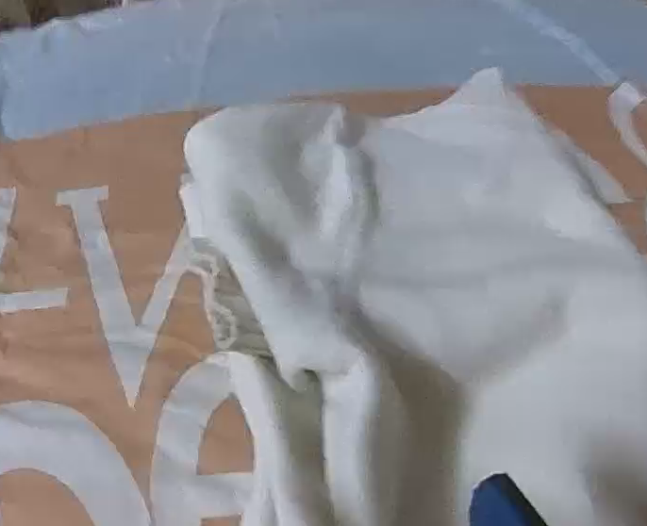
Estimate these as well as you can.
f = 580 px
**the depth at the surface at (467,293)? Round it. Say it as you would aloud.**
Twenty-two centimetres.

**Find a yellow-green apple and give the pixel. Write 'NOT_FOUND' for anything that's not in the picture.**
NOT_FOUND

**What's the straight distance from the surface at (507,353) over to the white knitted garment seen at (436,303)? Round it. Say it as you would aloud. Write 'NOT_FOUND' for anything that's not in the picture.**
Three centimetres.

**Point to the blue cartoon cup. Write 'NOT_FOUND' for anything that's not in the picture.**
NOT_FOUND

